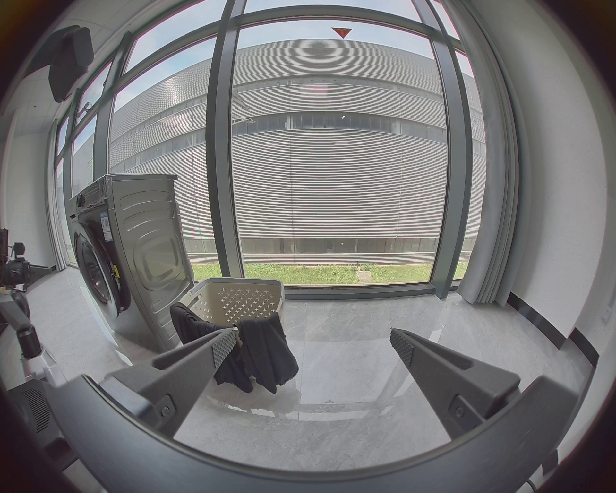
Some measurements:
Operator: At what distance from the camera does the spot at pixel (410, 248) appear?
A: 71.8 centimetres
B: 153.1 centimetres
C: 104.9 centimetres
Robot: C: 104.9 centimetres
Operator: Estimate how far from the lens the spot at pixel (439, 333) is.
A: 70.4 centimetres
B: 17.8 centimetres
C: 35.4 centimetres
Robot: A: 70.4 centimetres
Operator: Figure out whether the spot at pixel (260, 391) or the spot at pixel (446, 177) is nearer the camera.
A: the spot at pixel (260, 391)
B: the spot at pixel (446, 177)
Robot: A: the spot at pixel (260, 391)
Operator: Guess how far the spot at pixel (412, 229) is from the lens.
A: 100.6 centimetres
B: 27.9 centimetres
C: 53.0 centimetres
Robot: A: 100.6 centimetres
